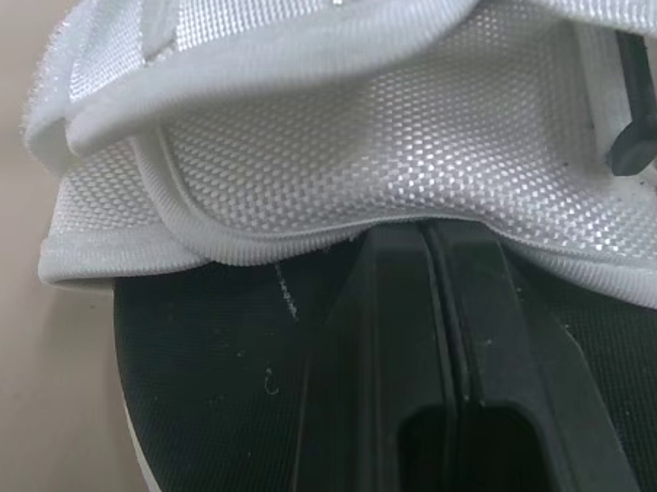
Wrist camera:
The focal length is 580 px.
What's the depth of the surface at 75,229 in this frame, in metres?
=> 0.112 m
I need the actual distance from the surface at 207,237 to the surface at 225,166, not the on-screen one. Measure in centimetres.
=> 1.2 cm
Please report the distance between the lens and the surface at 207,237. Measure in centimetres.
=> 9.4 cm
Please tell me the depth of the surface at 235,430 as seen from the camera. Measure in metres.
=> 0.091 m
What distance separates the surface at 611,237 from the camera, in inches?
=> 3.5 in
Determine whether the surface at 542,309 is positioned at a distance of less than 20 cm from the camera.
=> yep
